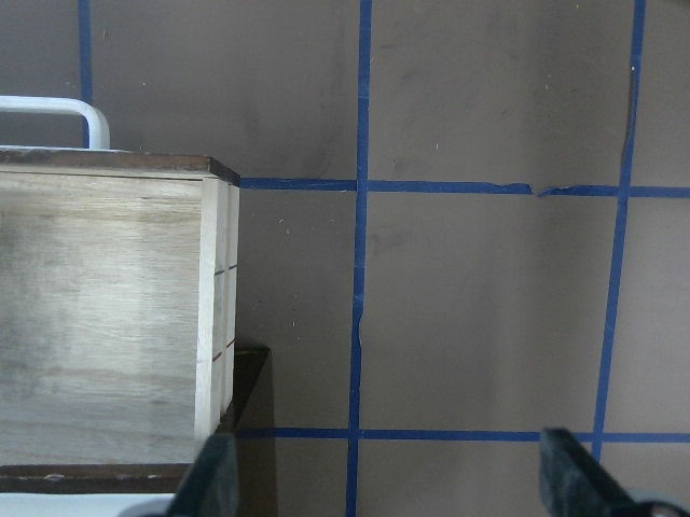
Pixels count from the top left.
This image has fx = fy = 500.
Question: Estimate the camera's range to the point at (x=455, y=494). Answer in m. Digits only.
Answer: 0.497

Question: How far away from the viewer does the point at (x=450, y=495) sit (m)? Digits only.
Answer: 0.497

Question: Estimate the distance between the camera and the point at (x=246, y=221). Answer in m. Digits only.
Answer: 0.456

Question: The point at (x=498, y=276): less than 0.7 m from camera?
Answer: Yes

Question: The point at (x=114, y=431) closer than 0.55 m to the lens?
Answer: Yes

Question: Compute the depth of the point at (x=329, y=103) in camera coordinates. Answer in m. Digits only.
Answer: 0.441

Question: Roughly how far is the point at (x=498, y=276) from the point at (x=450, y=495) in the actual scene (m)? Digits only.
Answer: 0.225

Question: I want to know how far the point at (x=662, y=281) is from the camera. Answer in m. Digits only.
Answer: 0.467

